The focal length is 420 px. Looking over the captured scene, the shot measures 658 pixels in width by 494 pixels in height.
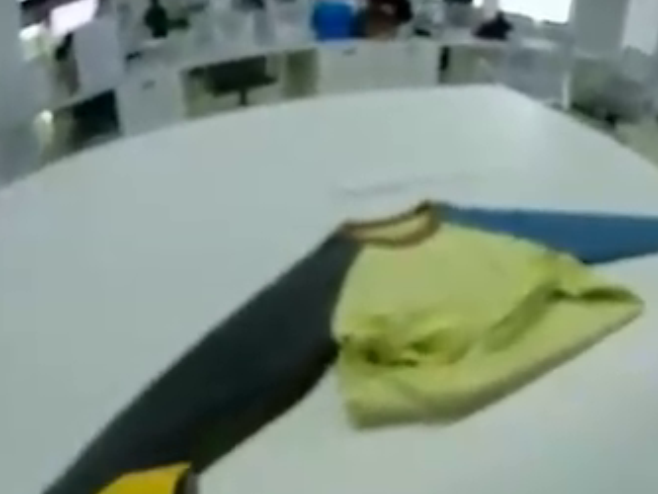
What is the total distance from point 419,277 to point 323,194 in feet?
0.803

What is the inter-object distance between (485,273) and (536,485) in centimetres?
25.3

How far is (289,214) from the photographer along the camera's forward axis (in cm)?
59.9

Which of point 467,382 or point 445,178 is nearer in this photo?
point 467,382

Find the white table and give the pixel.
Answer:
[30, 291]

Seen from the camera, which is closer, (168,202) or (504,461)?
(504,461)

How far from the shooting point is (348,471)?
11.11 inches

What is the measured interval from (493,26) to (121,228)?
3.062 meters

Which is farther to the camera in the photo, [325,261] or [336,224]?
[336,224]

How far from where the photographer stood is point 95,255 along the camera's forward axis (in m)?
0.561

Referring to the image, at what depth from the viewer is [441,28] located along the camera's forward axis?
8.625 feet

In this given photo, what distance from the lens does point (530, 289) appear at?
0.385 meters

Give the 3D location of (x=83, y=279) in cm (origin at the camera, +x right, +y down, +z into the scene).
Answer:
(-34.8, 3.2, 51.6)

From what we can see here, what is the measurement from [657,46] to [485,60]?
2895 mm

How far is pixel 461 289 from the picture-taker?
428mm

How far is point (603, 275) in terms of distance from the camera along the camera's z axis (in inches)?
17.35

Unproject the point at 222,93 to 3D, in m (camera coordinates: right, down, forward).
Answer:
(-0.889, -1.193, 3.103)

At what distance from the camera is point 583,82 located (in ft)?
9.523
